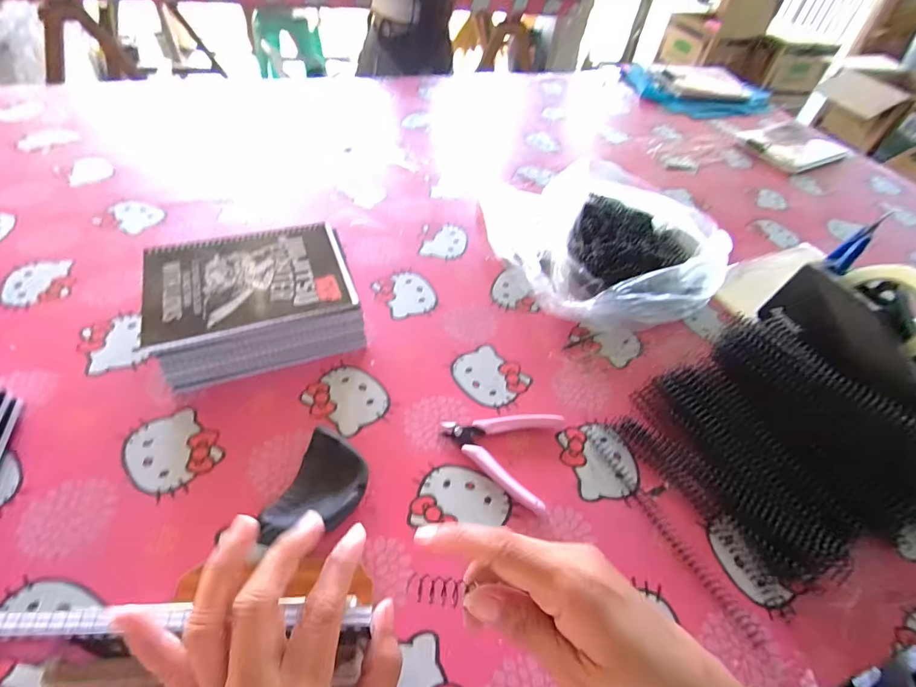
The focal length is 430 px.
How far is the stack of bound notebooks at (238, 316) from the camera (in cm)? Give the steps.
Edges: (139, 333), (359, 299)
Real size parallel to the image plane ≈ 25.2 cm
Size in the image = √((359 − 139)² + (333 − 299)²) = 223 px
Depth = focal length × real size / size in the image = 430 × 25.2 / 223 = 48.6 cm
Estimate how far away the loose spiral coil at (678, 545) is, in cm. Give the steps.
Edges: (597, 430), (764, 647)
Real size parallel to the image plane ≈ 25.2 cm
Size in the image = √((764 − 597)² + (647 − 430)²) = 274 px
Depth = focal length × real size / size in the image = 430 × 25.2 / 274 = 39.5 cm
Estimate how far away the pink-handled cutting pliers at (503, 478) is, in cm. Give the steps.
Edges: (440, 425), (565, 425)
Real size parallel to the image plane ≈ 12.4 cm
Size in the image = 565 − 440 = 125 px
Depth = focal length × real size / size in the image = 430 × 12.4 / 125 = 42.7 cm
